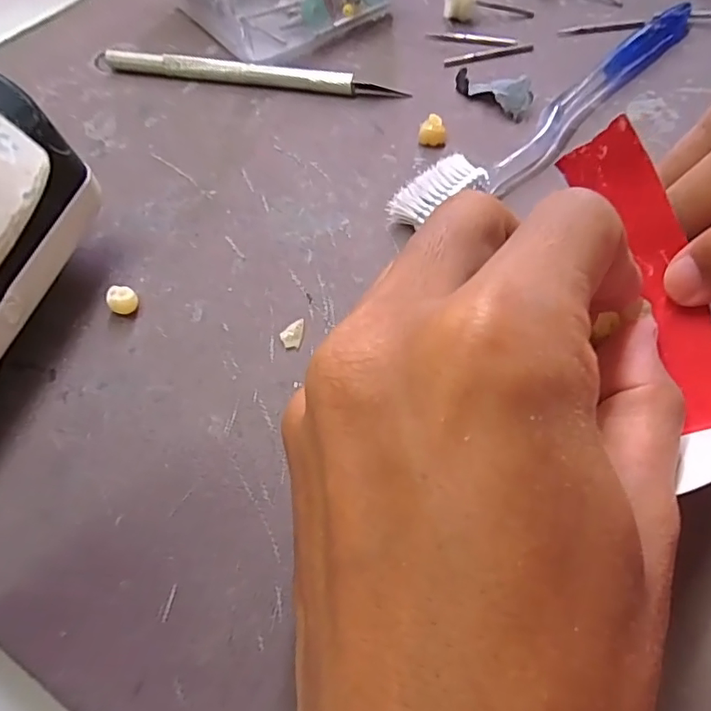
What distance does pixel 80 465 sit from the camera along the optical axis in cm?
15.7

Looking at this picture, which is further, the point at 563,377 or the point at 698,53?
the point at 698,53

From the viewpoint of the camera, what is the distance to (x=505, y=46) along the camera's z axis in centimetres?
24.8

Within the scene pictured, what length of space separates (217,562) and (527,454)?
101mm

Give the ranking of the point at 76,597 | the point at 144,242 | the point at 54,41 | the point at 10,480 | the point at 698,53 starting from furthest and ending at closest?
the point at 54,41, the point at 698,53, the point at 144,242, the point at 10,480, the point at 76,597

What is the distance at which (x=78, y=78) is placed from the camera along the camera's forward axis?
26.8 cm

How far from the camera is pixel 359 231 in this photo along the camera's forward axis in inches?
7.71

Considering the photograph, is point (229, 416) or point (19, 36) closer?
point (229, 416)

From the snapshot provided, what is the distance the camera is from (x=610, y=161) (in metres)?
0.13

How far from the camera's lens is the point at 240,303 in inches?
7.20

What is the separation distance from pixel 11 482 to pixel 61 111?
174 mm

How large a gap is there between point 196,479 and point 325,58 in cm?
20.9

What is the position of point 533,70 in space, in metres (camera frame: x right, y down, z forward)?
(0.083, -0.130, 0.240)

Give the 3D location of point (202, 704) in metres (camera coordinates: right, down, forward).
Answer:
(-0.035, 0.082, 0.118)

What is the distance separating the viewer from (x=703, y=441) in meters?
0.11

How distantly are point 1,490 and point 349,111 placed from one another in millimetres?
192

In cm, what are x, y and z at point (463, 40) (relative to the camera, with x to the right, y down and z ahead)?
(5.3, -14.9, 25.4)

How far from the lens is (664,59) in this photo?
0.24 m

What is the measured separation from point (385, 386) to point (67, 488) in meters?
0.12

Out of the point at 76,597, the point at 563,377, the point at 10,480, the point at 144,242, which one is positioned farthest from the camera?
the point at 144,242

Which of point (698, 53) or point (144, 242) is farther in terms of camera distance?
point (698, 53)

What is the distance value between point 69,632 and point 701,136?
20.1 cm

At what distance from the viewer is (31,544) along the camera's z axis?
143 millimetres
